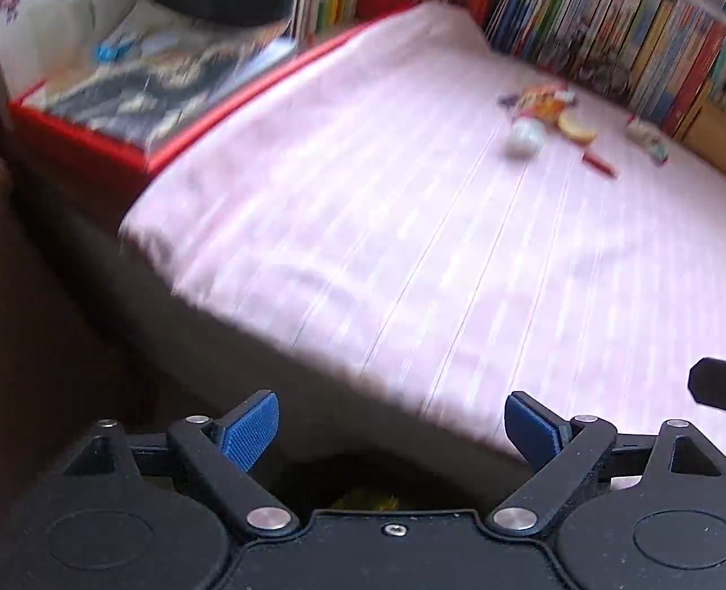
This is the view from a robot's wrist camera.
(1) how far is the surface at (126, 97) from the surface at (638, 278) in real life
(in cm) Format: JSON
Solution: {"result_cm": 48.5}
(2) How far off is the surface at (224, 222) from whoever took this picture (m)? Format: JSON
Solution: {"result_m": 0.285}
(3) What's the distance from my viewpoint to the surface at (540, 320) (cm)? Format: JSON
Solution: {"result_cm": 27.4}
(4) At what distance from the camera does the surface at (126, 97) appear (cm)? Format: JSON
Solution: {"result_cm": 30.9}
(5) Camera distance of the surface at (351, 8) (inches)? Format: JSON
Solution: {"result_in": 21.9}
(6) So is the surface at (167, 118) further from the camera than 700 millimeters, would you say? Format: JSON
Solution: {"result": false}
